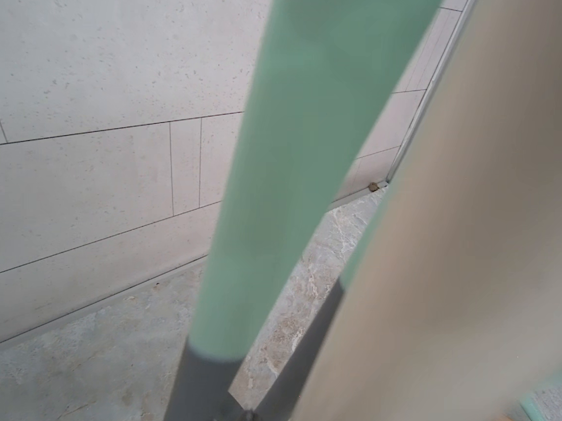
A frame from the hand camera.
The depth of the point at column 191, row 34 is 33cm.
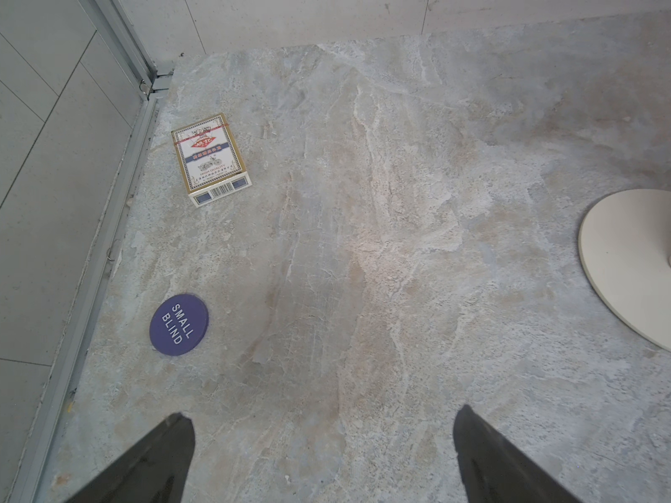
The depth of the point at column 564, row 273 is 23cm.
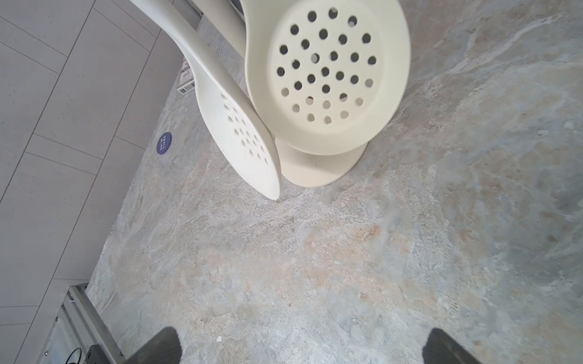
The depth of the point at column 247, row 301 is 32cm.
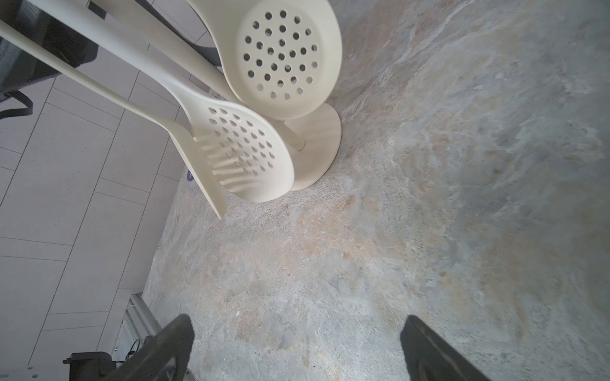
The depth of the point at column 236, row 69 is 19cm.
